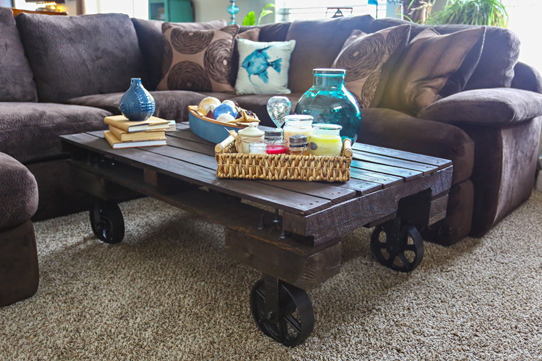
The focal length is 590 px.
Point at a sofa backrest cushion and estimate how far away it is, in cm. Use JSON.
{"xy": [489, 58], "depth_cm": 264.7}
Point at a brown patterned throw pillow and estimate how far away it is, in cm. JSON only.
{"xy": [433, 69], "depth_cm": 257.0}
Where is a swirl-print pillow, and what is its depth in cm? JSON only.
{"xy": [197, 59], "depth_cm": 343.5}
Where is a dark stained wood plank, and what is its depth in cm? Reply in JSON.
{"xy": [203, 177], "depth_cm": 184.0}
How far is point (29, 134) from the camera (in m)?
2.537
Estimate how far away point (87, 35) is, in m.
3.225
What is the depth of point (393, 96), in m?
2.740
